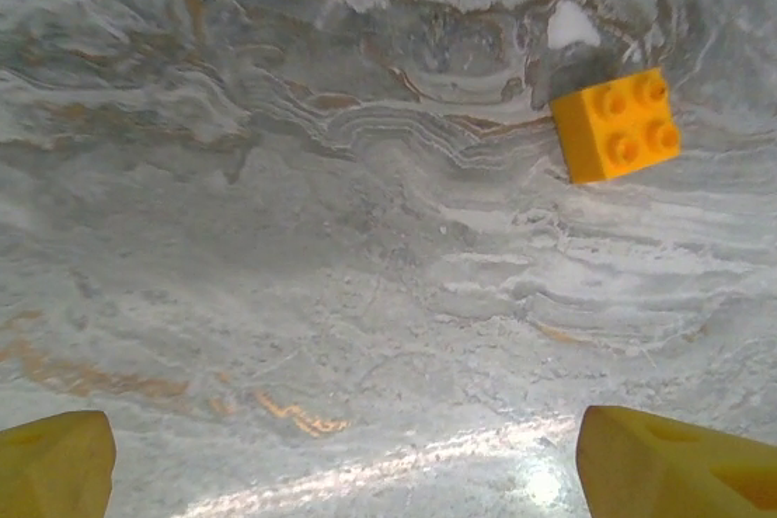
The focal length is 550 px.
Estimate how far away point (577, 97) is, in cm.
18.4
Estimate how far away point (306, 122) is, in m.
0.181
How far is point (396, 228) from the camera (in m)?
0.187
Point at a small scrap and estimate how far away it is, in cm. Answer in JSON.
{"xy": [570, 24], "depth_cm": 20.0}
